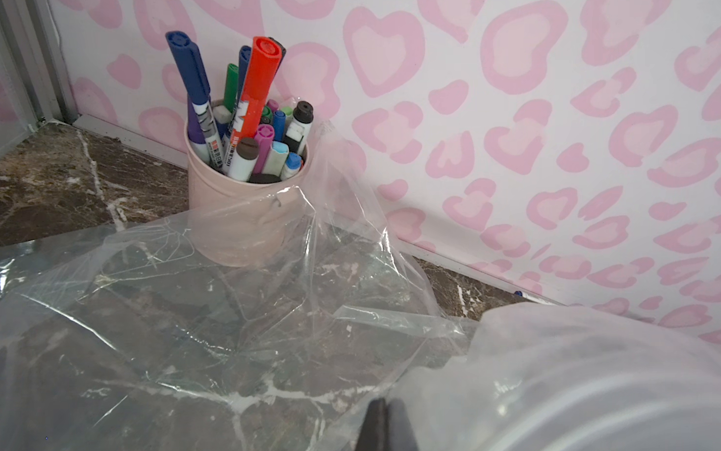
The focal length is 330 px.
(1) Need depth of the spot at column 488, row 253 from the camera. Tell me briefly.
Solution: The range from the camera to the spot at column 488, row 253 is 45.5cm.
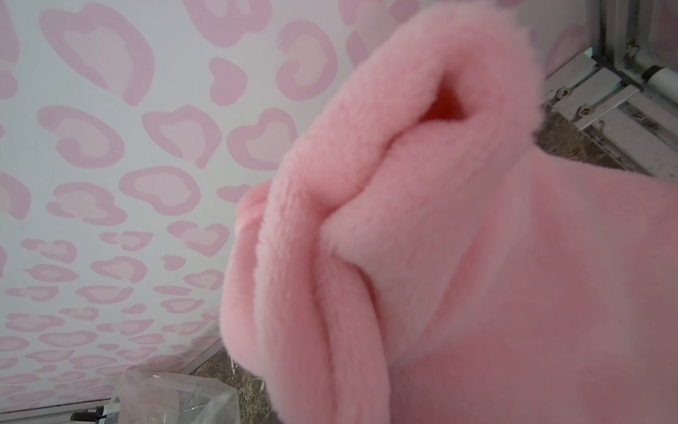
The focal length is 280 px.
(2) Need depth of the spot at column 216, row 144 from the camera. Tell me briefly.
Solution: The range from the camera to the spot at column 216, row 144 is 27.2cm.
